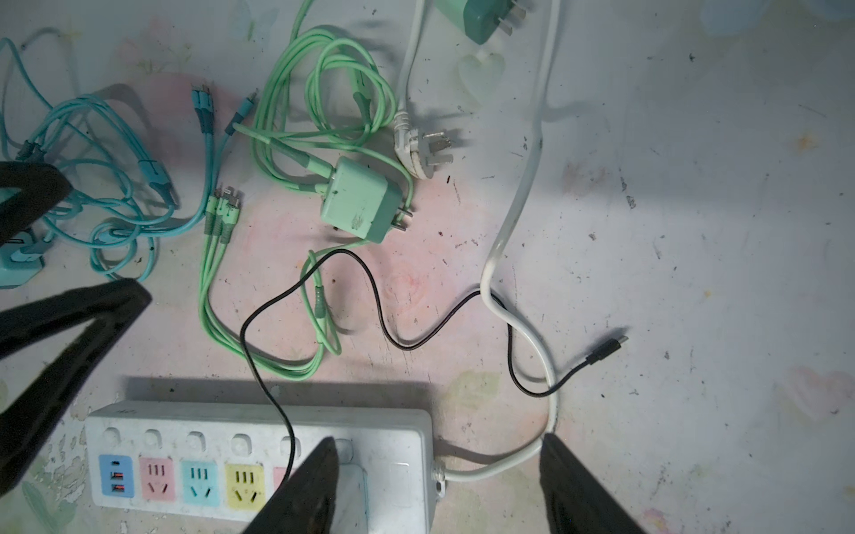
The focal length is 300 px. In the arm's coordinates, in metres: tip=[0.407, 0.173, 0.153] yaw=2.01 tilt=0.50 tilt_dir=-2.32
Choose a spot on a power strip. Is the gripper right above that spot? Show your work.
Power strip: pixel (208, 420)
Where the gripper would land: (467, 348)
Gap right in the picture: about -0.203 m
Gap up in the picture: about -0.055 m
Picture right, in the arm's axes = (cos(yaw), sin(yaw)) = (cos(2.01), sin(2.01)) = (-0.425, 0.905)
Picture up, in the arm's axes = (-sin(yaw), cos(yaw)) = (-0.905, -0.425)
Move = gap right * picture right + gap up * picture up = -0.203 * (-0.425, 0.905) + (-0.055) * (-0.905, -0.425) = (0.136, -0.160) m
Target = tip + move = (0.407, 0.173) + (0.136, -0.160) = (0.543, 0.013) m
Distance to move = sqrt(0.136^2 + (-0.160)^2) = 0.210 m
Lined up (within 0.02 m)? 0.210 >= 0.02, so no
